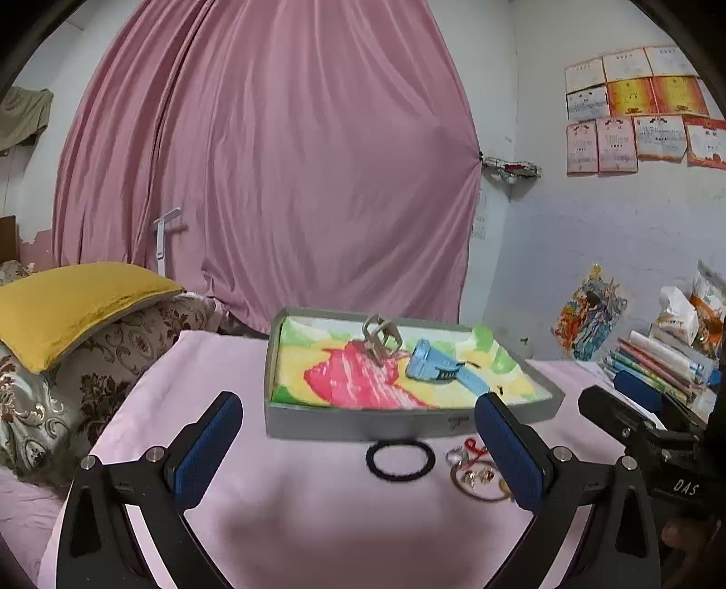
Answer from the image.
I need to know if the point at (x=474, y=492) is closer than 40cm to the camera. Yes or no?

yes

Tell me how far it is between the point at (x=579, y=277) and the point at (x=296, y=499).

120.2cm

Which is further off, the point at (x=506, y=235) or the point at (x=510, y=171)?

the point at (x=506, y=235)

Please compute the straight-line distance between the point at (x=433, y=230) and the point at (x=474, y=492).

126.8cm

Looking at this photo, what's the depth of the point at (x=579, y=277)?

86.4cm

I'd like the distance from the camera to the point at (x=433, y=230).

128.3cm

